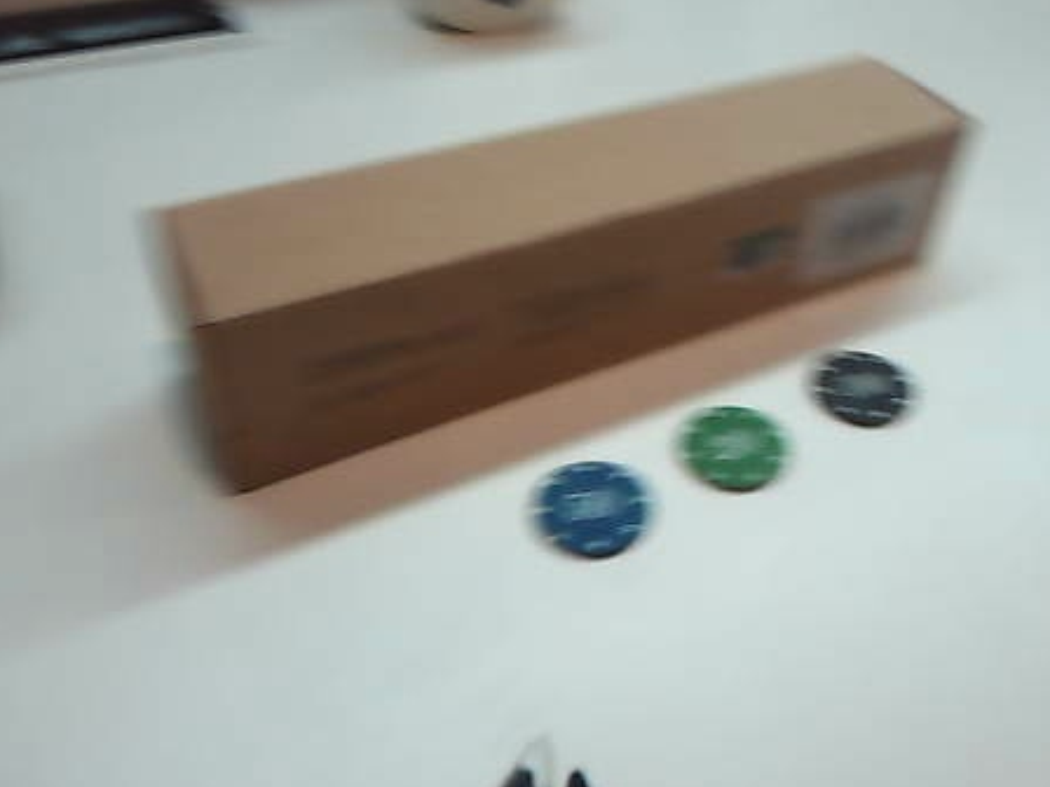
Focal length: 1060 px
Operator: Width across the blue chip at x=594, y=504, please.
Robot: 1.5 in
Operator: In the real world, how wide is the green chip at x=734, y=443?
Robot: 1.5 in
Operator: From this photo, how wide is the brown box?
Robot: 3.4 in
Operator: What distance is the blue chip at x=594, y=504 from the camera at?
Robot: 13.5 in
